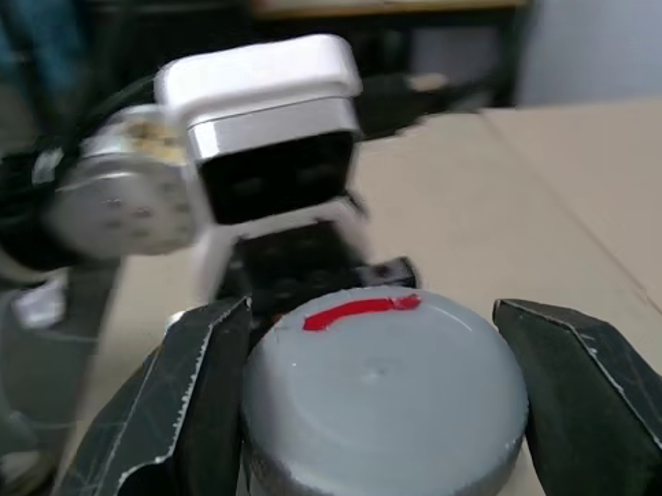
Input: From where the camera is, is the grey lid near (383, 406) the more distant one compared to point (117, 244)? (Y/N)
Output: N
